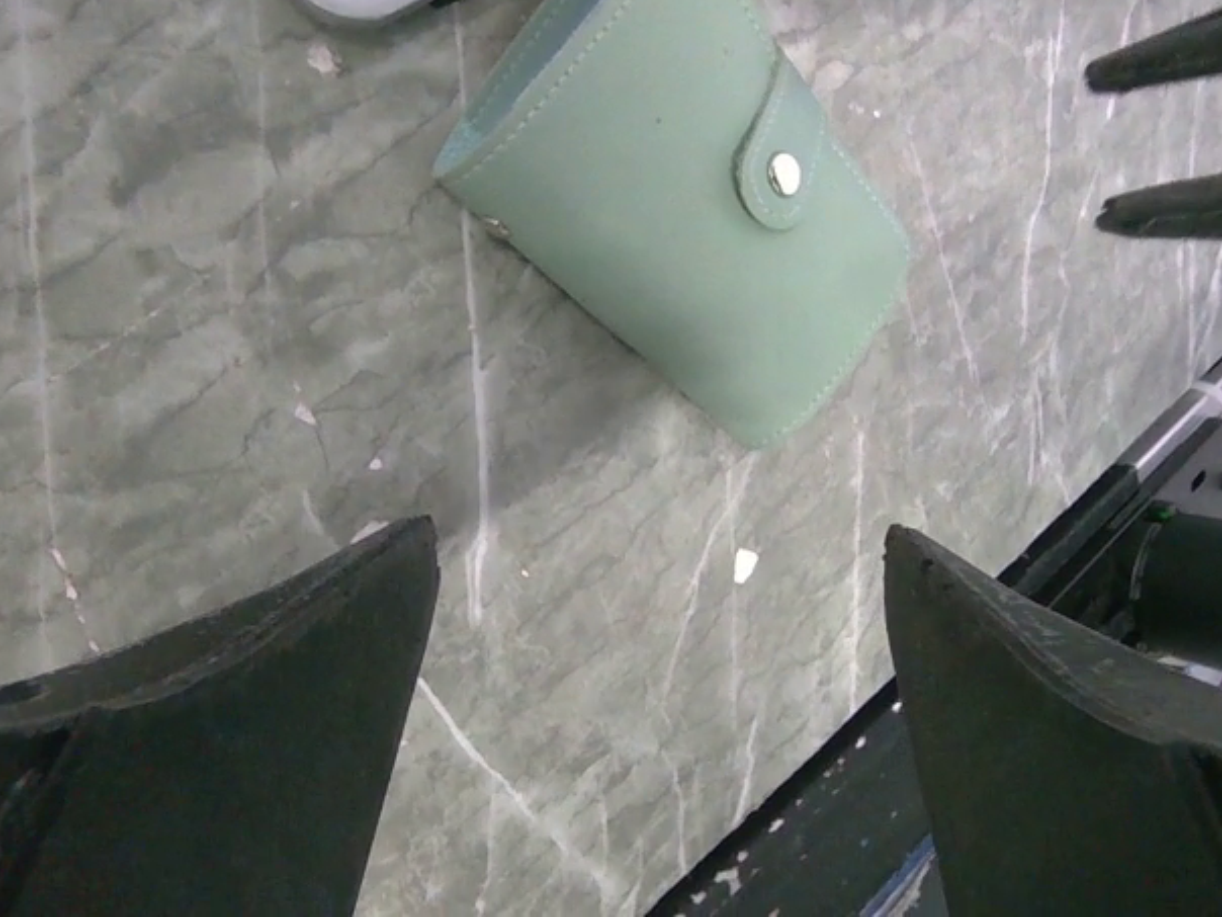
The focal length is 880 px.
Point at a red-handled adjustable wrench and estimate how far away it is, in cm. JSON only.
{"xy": [359, 7], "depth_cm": 16.2}
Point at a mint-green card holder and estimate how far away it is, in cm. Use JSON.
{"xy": [644, 158], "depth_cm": 18.1}
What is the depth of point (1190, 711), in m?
0.072
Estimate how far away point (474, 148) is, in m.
0.172
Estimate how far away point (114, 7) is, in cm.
14.6
